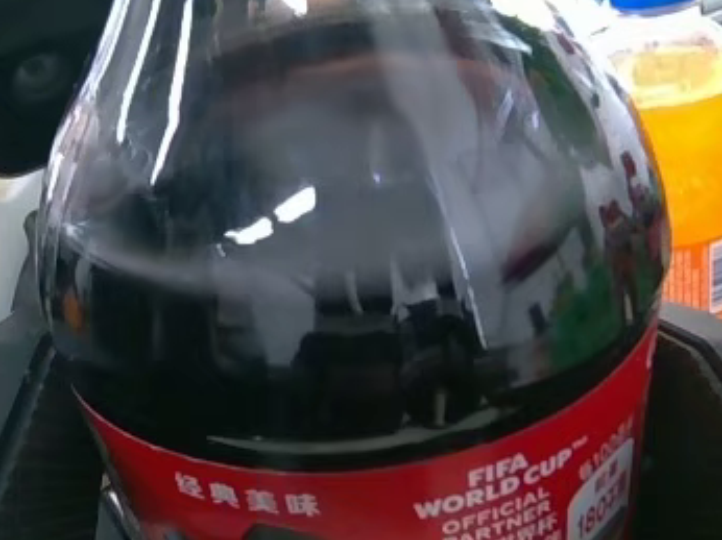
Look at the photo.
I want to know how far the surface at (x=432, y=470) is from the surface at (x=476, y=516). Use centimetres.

I'd say 0.6 cm.

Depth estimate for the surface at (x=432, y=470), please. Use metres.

Estimated at 0.060 m.

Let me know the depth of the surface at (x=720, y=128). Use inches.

Roughly 11.5 in.

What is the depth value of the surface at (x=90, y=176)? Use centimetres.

Depth: 6.8 cm.

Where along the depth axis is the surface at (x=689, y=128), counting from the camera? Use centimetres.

Its depth is about 28.8 cm.

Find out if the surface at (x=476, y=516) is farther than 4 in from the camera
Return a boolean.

false

